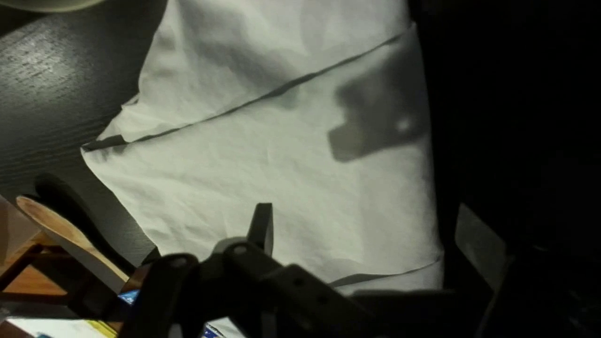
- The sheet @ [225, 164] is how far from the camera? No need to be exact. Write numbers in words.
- twenty-three centimetres
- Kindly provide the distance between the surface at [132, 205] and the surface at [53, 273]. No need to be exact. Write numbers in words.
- two hundred sixty-four centimetres
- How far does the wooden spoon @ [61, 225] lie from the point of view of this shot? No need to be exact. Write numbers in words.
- thirty-six centimetres
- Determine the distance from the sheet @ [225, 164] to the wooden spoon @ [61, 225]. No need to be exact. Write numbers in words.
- twenty-five centimetres
